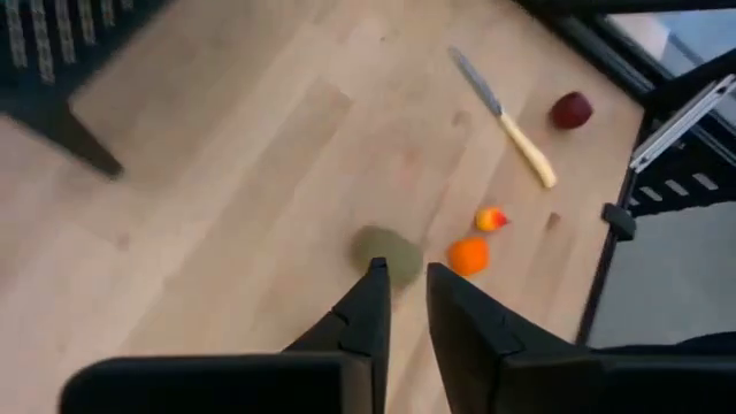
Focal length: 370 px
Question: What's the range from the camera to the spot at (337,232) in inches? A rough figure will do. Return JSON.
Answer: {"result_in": 15}

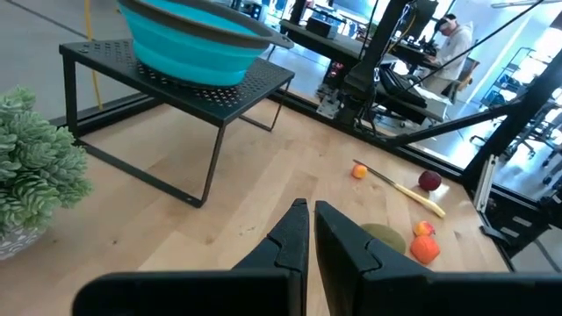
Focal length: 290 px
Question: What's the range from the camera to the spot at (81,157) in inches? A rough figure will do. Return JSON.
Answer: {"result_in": 9}

